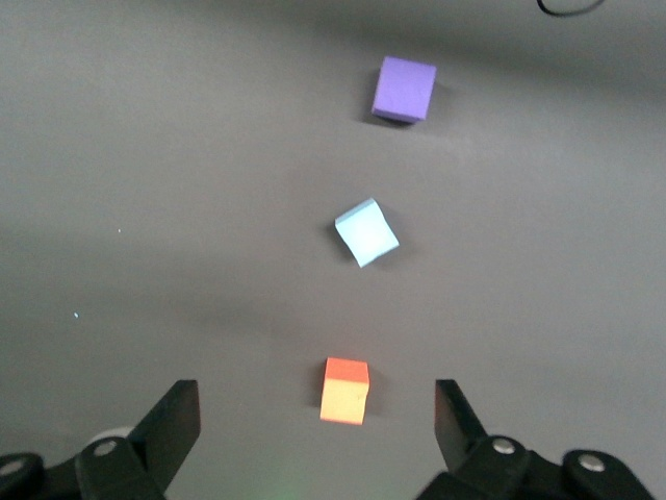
Looking at the light blue block located at (364, 229), how wide is it? Round it.
6 cm
How wide do my fingers need to spread to hold the orange block located at (346, 379)? Round it.
6 cm
What is the Euclidean distance between the orange block located at (346, 379) and the light blue block located at (364, 229)? Round it.
21 cm
So how long's the orange block located at (346, 379)? Round it.
9 cm
